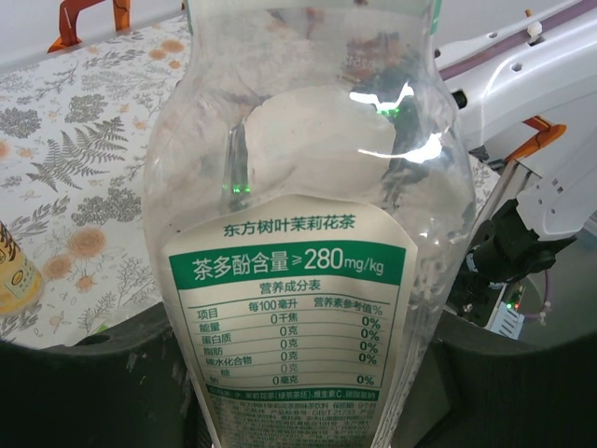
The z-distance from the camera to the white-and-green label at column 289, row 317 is 7.1 cm.
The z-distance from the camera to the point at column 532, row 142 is 71.3 cm.
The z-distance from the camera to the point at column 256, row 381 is 7.7 cm.
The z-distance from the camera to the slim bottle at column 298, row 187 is 6.1 cm.
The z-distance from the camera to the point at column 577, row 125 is 65.3 cm.
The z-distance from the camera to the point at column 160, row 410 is 7.0 cm.
